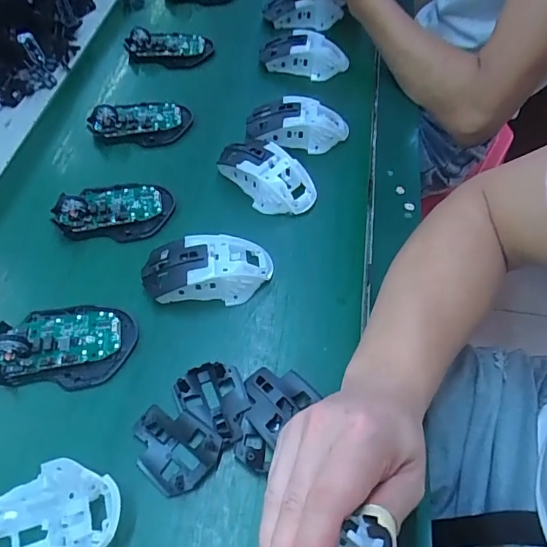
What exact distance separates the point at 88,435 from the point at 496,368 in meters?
0.381

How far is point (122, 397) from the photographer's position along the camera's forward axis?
0.374m

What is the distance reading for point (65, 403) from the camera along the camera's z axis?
374mm

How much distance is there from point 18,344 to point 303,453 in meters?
0.256

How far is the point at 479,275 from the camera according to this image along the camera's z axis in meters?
0.353

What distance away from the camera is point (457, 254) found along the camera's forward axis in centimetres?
35.5

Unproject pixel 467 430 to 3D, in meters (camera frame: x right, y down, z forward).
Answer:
(0.184, 0.148, 0.440)

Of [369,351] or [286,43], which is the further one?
[286,43]

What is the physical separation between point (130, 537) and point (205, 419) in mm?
93

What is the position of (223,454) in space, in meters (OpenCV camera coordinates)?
(-0.038, 0.137, 0.351)

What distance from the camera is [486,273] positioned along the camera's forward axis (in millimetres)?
354

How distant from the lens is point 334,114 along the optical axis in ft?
1.765

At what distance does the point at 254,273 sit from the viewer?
1.374ft

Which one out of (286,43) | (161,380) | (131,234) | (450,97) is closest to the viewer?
(161,380)

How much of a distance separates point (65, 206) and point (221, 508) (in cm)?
31.2

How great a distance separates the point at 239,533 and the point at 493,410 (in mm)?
262

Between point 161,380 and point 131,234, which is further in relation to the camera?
point 131,234

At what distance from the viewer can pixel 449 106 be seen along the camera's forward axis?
51.7 centimetres

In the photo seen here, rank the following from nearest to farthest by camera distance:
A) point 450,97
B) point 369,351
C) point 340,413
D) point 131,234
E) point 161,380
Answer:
point 340,413
point 369,351
point 161,380
point 131,234
point 450,97

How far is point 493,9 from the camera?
0.629m

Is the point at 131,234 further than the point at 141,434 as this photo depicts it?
Yes

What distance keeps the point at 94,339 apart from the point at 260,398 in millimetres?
151

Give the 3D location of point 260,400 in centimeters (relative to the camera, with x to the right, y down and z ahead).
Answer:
(-1.0, 9.9, 35.9)
